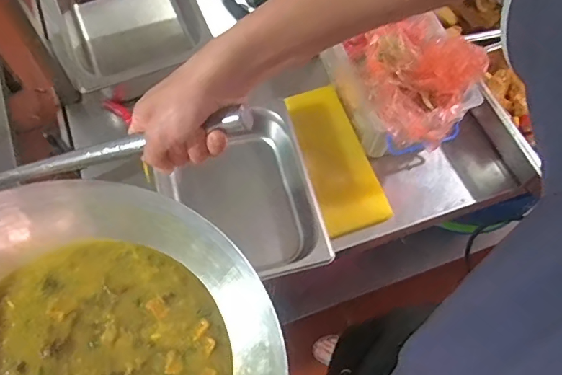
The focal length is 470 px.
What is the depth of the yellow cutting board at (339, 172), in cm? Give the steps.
Edges: (313, 90), (363, 229)
Physical size ≈ 28.3 cm
Apparent size = √((363 − 313)² + (229 − 90)²) = 148 px
Depth = focal length × physical size / apparent size = 470 × 28.3 / 148 = 89.9 cm
